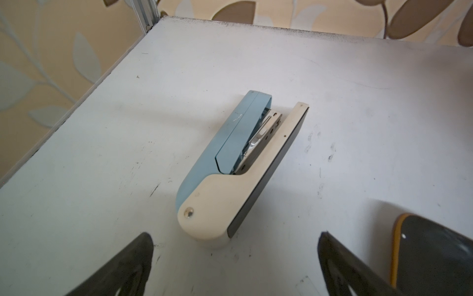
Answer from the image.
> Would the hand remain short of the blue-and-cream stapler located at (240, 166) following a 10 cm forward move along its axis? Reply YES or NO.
NO.
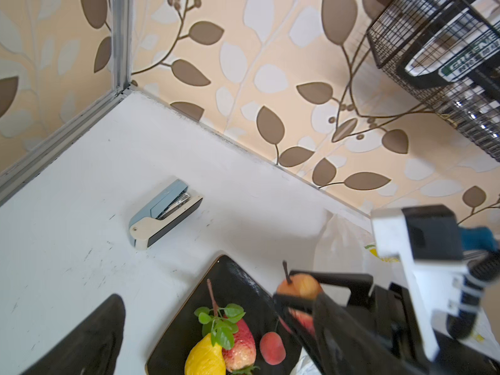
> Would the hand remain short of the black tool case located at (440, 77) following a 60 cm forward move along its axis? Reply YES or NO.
NO.
